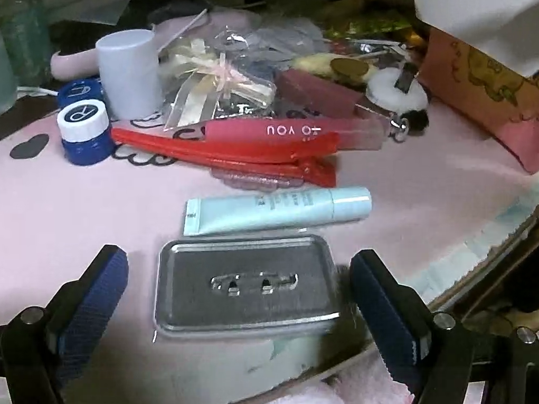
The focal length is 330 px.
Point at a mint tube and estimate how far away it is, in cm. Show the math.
Location: (277, 210)
Edge pixels: (183, 217), (372, 203)
Size in pixels = √((372 − 183)² + (217 − 203)²) = 190 px
Real size ≈ 8.3 cm
Depth = focal length × real size / size in pixels = 330 × 8.3 / 190 = 14.4 cm
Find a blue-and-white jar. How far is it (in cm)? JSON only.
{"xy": [83, 131], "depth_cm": 15.8}
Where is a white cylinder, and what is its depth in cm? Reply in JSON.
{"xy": [128, 73], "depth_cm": 18.5}
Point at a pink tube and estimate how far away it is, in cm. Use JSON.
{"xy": [288, 131], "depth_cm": 17.1}
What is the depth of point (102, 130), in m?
0.166
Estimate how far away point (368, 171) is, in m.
0.168
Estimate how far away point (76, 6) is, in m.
0.249
